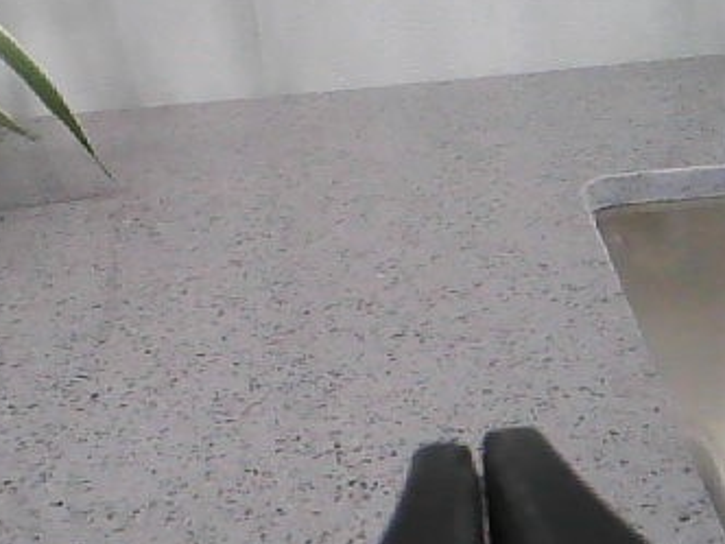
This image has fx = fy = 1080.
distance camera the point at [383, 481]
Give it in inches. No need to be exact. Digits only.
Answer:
11
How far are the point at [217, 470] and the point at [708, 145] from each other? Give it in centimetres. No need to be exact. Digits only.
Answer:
29
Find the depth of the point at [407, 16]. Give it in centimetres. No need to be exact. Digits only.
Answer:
60
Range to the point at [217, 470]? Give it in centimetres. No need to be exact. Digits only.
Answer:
30
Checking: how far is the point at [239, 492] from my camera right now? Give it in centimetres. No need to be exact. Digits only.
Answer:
29
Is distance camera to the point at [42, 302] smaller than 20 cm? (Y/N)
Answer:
N.
